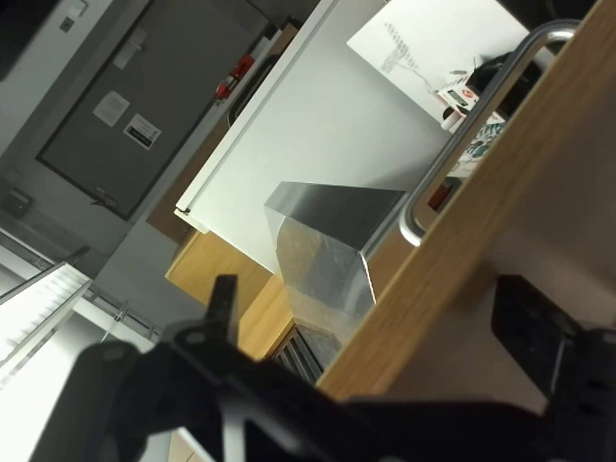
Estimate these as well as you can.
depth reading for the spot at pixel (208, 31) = 3.89 m
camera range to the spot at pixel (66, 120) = 3.72 m
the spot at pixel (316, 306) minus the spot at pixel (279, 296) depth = -0.66 m
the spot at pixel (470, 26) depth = 1.18 m
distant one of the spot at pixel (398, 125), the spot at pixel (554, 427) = the spot at pixel (398, 125)
